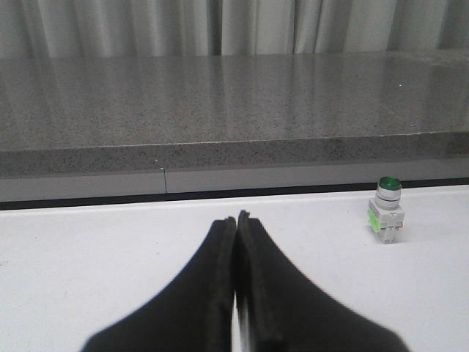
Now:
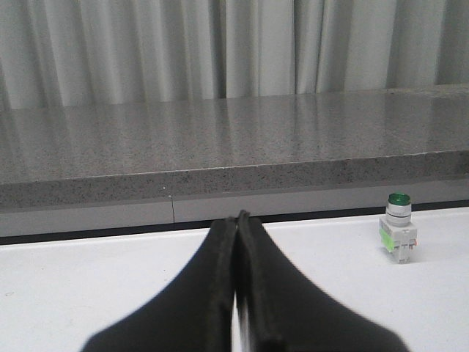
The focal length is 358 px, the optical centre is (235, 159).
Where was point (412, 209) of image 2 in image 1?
[402, 187]
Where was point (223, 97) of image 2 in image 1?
[218, 54]
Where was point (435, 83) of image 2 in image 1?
[437, 47]
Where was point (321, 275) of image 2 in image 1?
[308, 253]
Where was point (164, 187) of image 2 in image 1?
[156, 159]
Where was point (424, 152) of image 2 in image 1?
[419, 133]
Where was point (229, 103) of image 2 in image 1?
[223, 62]
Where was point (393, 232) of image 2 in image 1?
[381, 215]
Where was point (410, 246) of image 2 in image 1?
[396, 227]
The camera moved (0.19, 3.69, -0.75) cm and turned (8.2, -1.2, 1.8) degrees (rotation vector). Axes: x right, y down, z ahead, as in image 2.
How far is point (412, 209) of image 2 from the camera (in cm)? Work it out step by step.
Match in image 1: (402, 187)
Lens distortion: small
With the camera's turn undone = (402, 187) rotated by (-8.2, 1.2, -1.8) degrees = (416, 234)
Shift in y = 234 - 209 = 25 px
Pixels from centre = 234 - 159 = 75 px
Depth = (focal length · move down - pixels from centre · move ahead) / shift = (358 · 3.69 - 75 · (-0.75)) / 25 = (1321.02 - (-56.25)) / 25 = 1377.27 / 25 = 55.1 cm
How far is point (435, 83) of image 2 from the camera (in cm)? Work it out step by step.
Match in image 1: (437, 47)
Lens distortion: small
With the camera's turn undone = (437, 47) rotated by (-8.2, 1.2, -1.8) degrees = (437, 94)
Shift in y = 94 - 83 = 11 px
Pixels from centre = 94 - 159 = -65 px
Depth = (focal length · move down - pixels from centre · move ahead) / shift = (358 · 3.69 - (-65) · (-0.75)) / 11 = (1321.02 - 48.75) / 11 = 1272.27 / 11 = 115.7 cm
